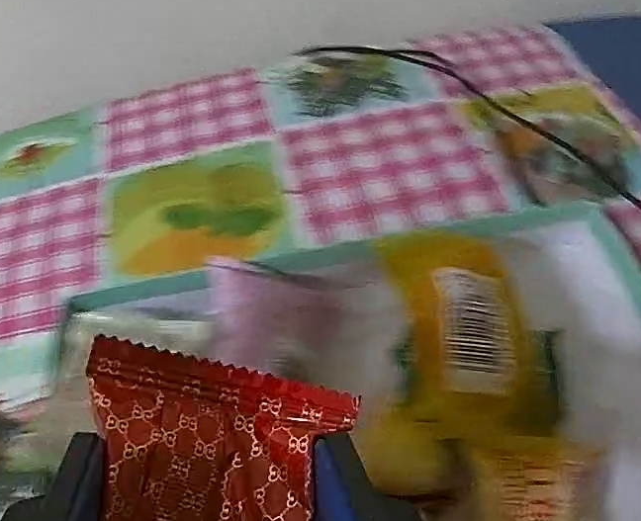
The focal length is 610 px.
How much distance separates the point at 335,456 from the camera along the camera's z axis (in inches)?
4.05

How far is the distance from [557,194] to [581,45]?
7.68 inches

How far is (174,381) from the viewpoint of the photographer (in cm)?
11.8

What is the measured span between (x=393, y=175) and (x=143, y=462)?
291mm

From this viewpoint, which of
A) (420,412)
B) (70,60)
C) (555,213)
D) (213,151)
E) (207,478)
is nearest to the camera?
(207,478)

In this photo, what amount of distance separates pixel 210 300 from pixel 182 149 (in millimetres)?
141

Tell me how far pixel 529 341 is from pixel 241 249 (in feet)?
0.590

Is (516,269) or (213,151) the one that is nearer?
(516,269)

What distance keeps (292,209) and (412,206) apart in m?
0.071

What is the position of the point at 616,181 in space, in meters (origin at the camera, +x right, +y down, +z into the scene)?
(0.184, -0.049, 0.341)

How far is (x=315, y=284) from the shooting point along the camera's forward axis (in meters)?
0.312

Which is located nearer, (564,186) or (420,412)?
(420,412)

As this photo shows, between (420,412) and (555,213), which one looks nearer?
(420,412)

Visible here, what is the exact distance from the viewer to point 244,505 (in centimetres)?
10.3

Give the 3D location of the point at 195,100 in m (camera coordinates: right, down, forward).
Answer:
(-0.091, -0.122, 0.442)

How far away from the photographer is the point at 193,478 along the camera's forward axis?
4.11 inches

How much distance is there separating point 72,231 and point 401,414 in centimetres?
24.3

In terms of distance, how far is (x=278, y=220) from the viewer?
353 mm

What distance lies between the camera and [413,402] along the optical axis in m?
0.234

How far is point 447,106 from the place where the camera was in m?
0.412

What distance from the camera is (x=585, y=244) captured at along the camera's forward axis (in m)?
0.317

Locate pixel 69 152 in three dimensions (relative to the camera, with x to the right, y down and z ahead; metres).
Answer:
(-0.183, -0.082, 0.419)

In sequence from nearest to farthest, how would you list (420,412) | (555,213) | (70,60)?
(420,412), (555,213), (70,60)
